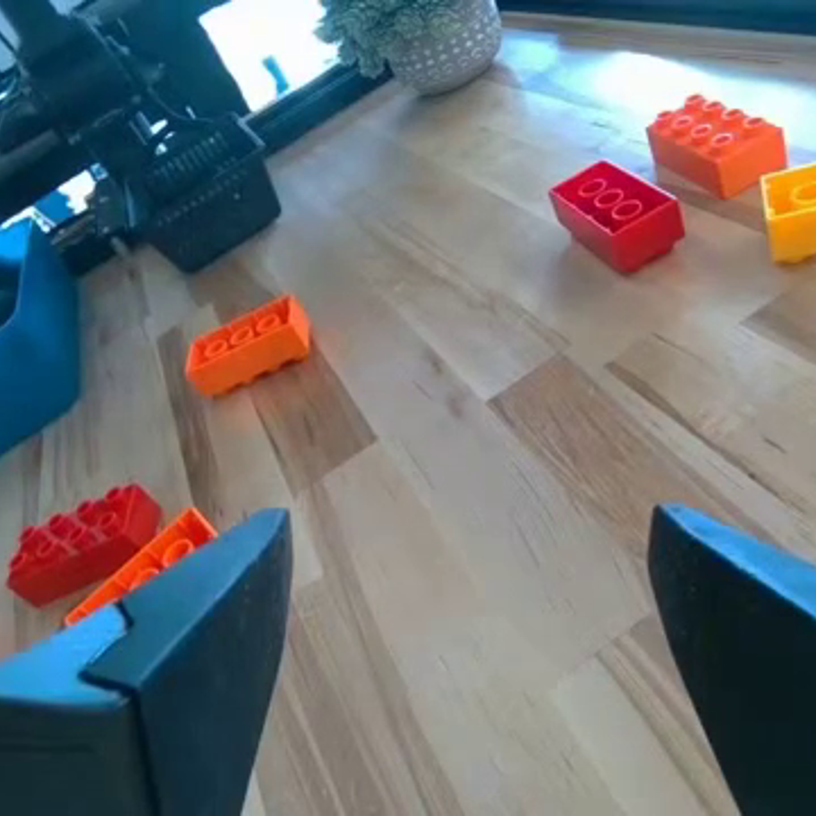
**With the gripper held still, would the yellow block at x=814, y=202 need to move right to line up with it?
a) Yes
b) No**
b)

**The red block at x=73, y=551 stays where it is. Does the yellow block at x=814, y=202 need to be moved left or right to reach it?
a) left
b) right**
a)

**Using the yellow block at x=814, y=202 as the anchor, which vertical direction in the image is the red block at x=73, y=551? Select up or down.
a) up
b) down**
b)

